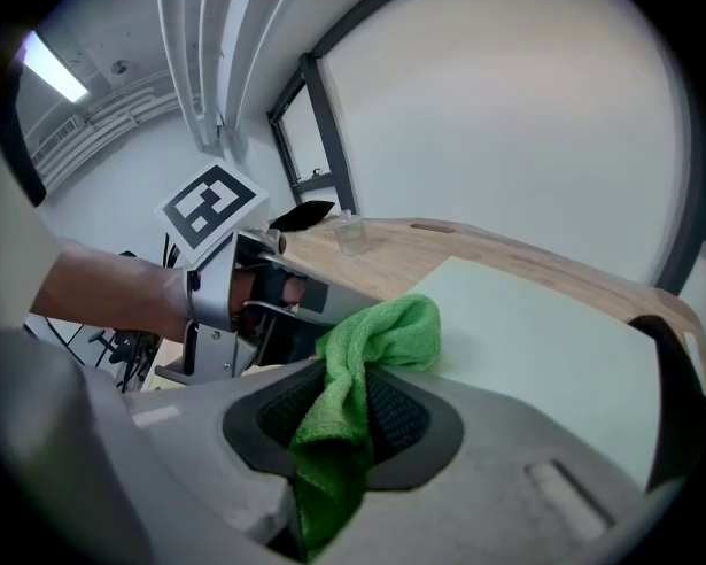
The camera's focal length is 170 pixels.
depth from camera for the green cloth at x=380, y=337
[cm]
10.3
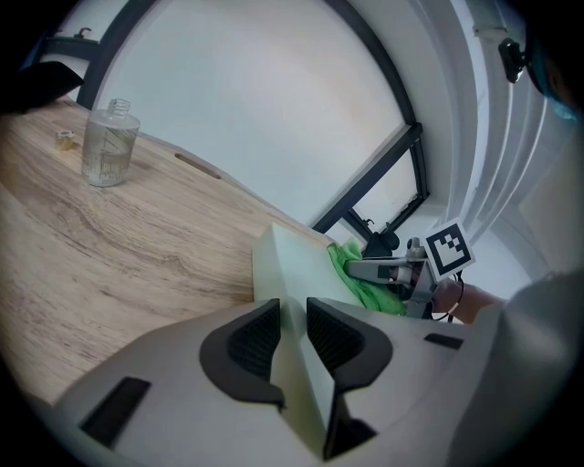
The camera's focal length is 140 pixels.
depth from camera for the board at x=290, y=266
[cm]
14.6
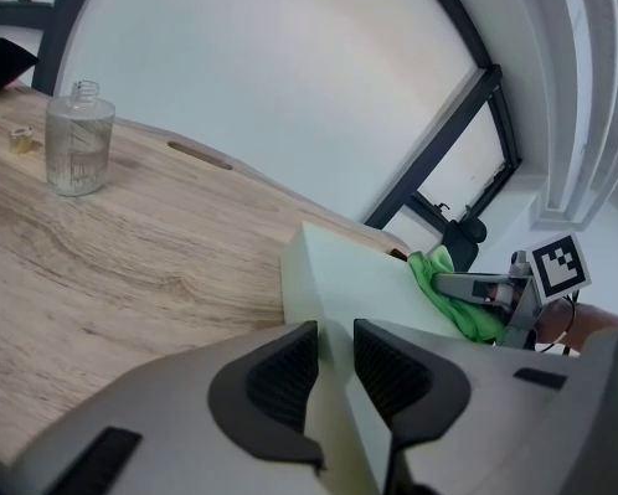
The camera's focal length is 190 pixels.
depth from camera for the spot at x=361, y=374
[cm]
10.1
